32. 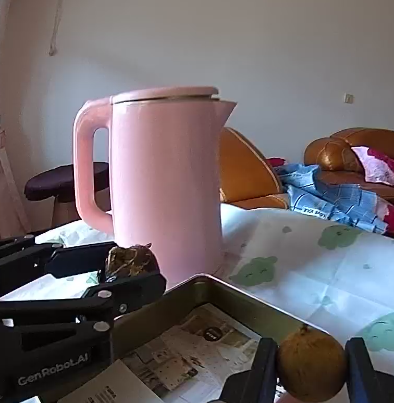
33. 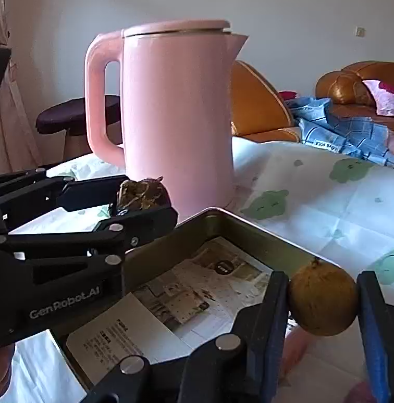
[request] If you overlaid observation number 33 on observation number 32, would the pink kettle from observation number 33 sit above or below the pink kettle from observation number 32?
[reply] Above
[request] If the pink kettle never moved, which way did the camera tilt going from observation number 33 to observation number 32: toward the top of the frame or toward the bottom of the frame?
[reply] Toward the top of the frame
